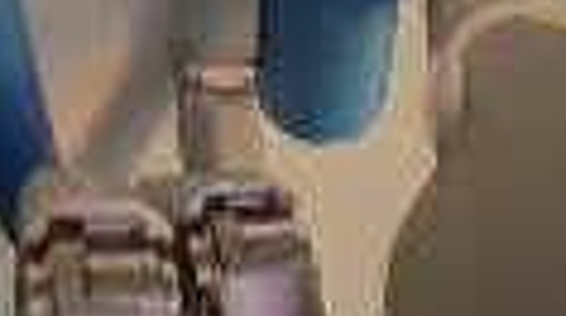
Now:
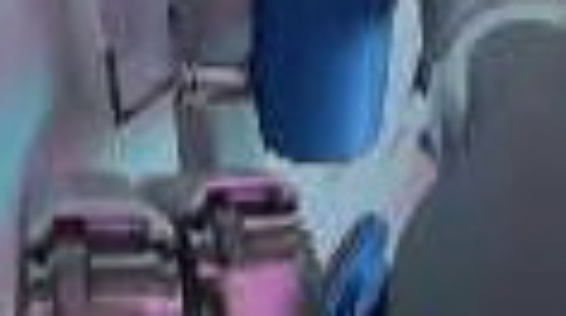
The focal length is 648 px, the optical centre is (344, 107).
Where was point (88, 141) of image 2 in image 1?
hidden
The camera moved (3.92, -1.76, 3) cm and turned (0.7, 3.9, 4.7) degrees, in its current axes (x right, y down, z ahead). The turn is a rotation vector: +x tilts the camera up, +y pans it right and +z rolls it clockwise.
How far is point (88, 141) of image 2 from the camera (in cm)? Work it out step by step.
Match in image 1: hidden, so can't triangulate
Depth by eye ≈ 14.9 cm
